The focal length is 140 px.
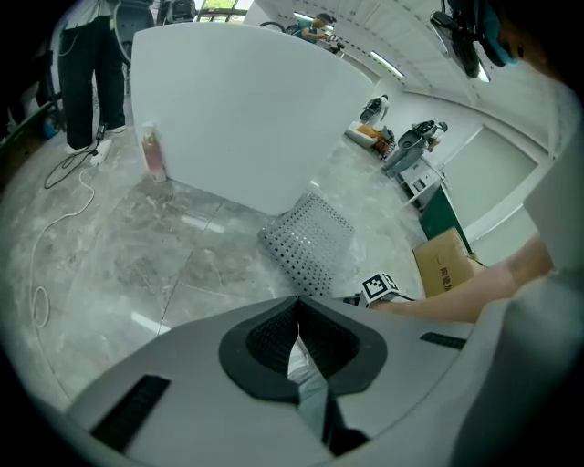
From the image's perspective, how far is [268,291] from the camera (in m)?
0.43

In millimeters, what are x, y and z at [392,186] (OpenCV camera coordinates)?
(1779, -780, 2116)

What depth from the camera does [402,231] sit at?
1.25m

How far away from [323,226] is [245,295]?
489 millimetres

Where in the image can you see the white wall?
(228, 100)

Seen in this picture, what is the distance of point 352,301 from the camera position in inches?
13.54

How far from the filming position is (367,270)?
69.2 centimetres

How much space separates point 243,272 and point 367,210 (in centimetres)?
104.8

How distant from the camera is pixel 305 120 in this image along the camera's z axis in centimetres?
29.7

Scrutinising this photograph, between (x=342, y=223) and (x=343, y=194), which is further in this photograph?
(x=343, y=194)

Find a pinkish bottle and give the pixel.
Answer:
[152,154]

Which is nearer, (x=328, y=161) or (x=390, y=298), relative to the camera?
(x=390, y=298)

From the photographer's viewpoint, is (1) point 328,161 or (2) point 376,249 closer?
(2) point 376,249

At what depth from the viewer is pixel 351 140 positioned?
2.76 metres

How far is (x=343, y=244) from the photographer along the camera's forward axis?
70.5cm

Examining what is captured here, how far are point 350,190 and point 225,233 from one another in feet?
3.42

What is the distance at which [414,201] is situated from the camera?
2535 millimetres

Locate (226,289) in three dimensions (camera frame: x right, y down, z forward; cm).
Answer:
(-21.0, 18.7, 38.2)

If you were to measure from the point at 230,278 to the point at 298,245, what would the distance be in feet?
0.97
